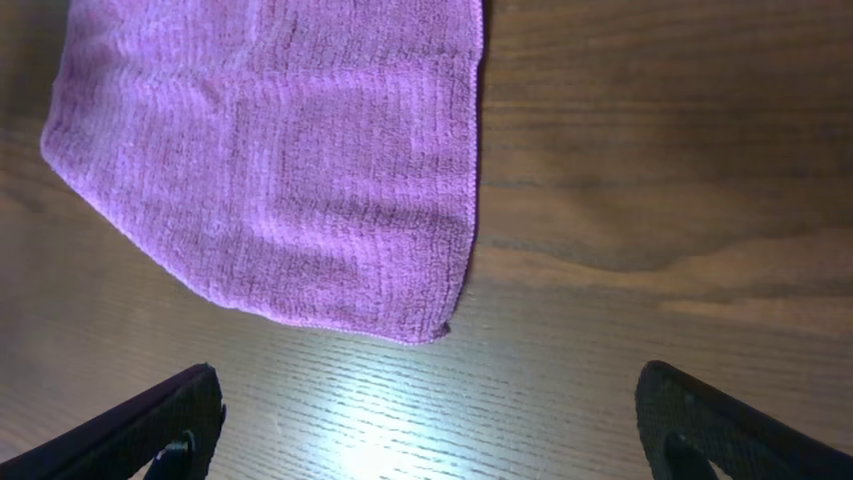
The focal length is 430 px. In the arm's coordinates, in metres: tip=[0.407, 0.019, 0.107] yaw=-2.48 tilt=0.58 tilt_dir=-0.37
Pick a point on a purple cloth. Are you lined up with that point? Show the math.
Purple cloth: at (261, 126)
Where the gripper would land: (502, 325)
Gap right in the image ≈ -0.134 m
Gap up in the image ≈ 0.107 m
Image right, in the arm's axes = (cos(yaw), sin(yaw)) = (cos(-2.48), sin(-2.48)) = (-0.789, -0.614)
Image up, in the arm's axes = (-sin(yaw), cos(yaw)) = (0.614, -0.789)
Move = gap right × image right + gap up × image up = -0.134 × (-0.789, -0.614) + 0.107 × (0.614, -0.789) = (0.171, -0.002) m
Target = tip + move = (0.407, 0.019) + (0.171, -0.002) = (0.578, 0.017) m
Distance to move = √(0.171² + (-0.002)²) = 0.171 m
Lined up (within 0.02 m)? 0.171 ≥ 0.02, so no
